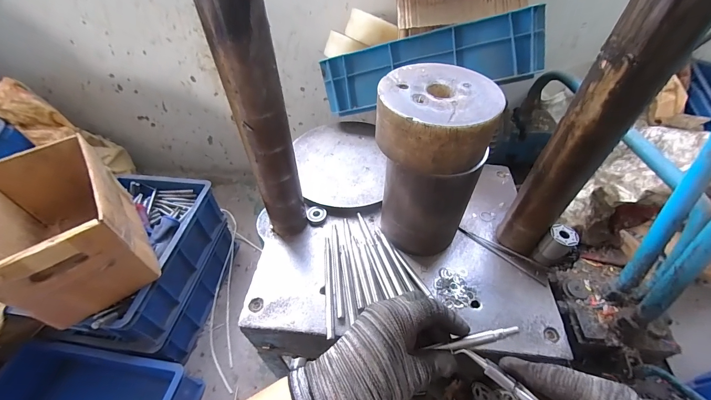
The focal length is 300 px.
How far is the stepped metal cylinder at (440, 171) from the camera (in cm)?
45.1
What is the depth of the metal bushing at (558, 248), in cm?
46.7
